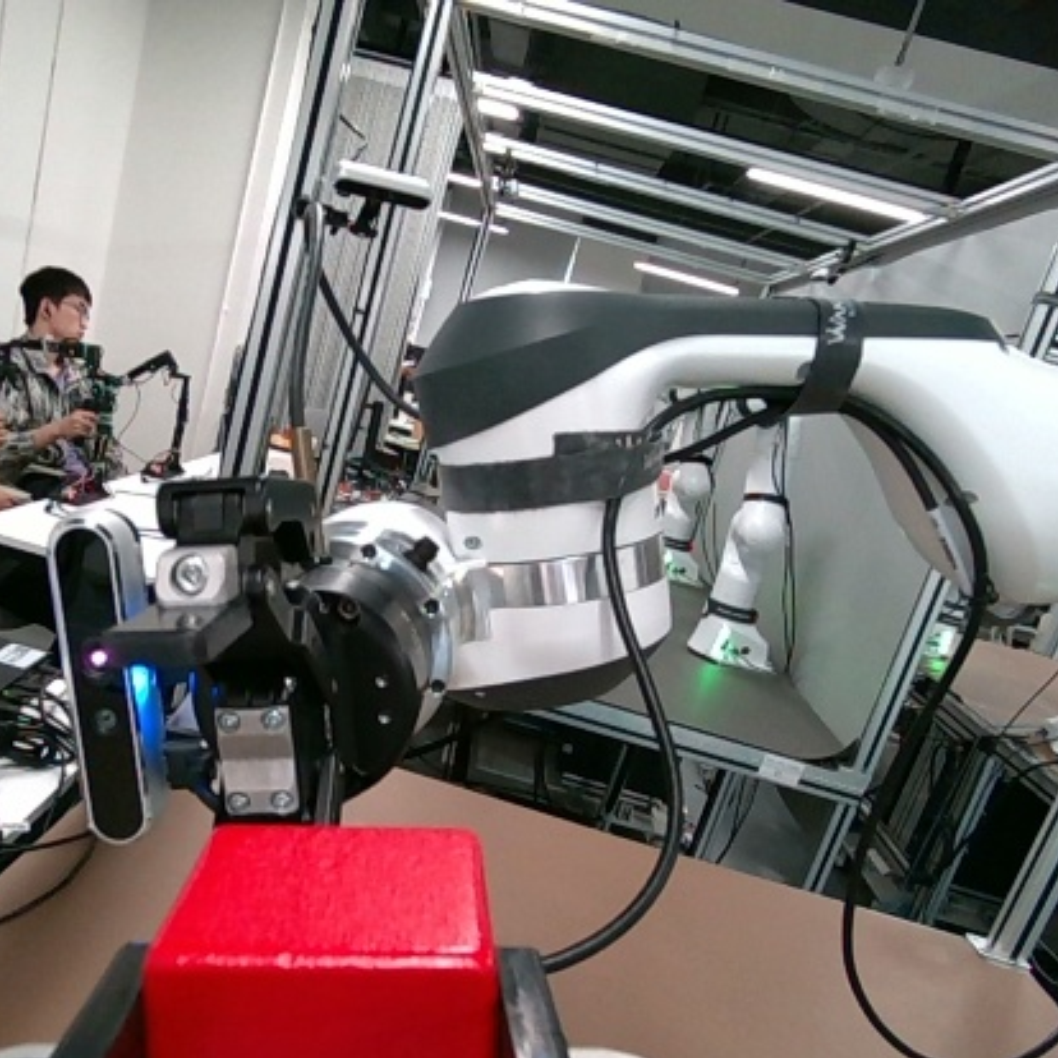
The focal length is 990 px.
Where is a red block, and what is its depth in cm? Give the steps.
Location: (320, 982)
Opposite edges: (149, 1026), (497, 1026)
Size in the image = 497 - 149 = 348 px
Physical size ≈ 4.8 cm
Depth = focal length · physical size / size in the image = 990 · 4.8 / 348 = 13.7 cm
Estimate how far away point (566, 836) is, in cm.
138.3
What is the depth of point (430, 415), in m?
0.435
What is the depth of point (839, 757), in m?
2.249
